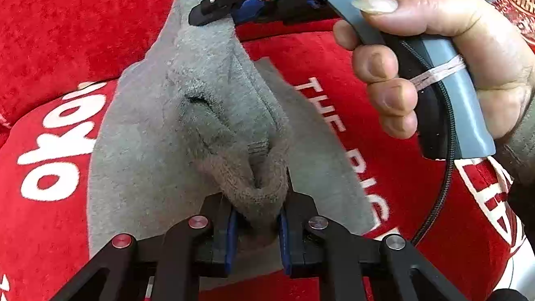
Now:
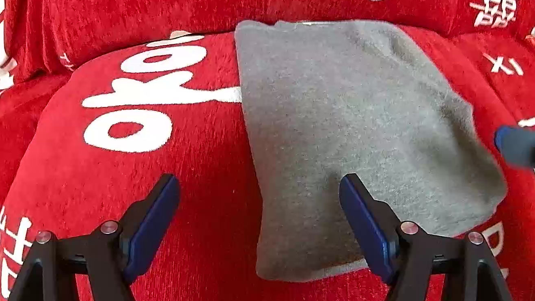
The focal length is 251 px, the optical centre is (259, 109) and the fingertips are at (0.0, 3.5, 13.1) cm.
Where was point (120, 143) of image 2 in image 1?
[45, 193]
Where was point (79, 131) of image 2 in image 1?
[17, 186]
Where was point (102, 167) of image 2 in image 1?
[36, 215]
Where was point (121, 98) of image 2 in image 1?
[44, 154]
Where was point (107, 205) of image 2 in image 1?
[42, 247]
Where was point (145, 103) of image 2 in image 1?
[60, 156]
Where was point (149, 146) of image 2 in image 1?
[64, 193]
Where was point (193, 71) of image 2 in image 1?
[94, 120]
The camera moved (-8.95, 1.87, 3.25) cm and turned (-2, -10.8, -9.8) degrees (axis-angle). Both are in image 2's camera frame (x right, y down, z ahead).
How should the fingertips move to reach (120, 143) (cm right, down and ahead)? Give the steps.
Match in image 1: (45, 193)
Lens distortion: too large to triangulate
Depth ≈ 23.0 cm
Right of the camera ≈ -14.4 cm
Down from the camera ≈ 3.5 cm
Offset = (right, down, depth) - fingertips = (-14.4, 3.5, 23.0) - (0.0, 3.5, 13.1) = (-14.4, 0.0, 9.9) cm
Would closing now pinch that exact spot? no
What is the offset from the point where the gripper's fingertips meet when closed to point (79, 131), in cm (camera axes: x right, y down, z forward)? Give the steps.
Match in image 1: (17, 186)
Lens distortion: too large to triangulate
Depth ≈ 24.8 cm
Right of the camera ≈ -22.0 cm
Down from the camera ≈ 2.6 cm
Offset = (right, down, depth) - fingertips = (-22.0, 2.6, 24.8) - (0.0, 3.5, 13.1) = (-22.0, -0.9, 11.7) cm
Would closing now pinch that exact spot? no
